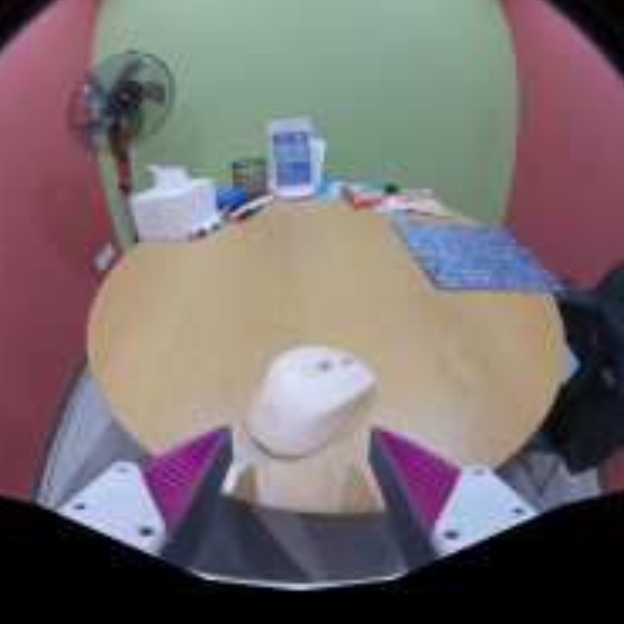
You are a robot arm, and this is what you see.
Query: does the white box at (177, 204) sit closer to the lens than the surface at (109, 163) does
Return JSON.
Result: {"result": true}
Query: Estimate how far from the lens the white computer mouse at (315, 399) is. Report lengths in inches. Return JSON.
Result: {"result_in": 7.9}
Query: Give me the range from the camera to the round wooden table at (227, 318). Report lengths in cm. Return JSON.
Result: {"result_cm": 33.1}
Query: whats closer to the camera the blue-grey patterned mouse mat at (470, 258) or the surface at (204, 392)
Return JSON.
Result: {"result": "surface at (204, 392)"}
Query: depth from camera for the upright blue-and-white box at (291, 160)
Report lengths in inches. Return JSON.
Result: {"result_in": 24.8}
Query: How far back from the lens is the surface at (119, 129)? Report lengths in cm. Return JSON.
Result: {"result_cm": 76.5}
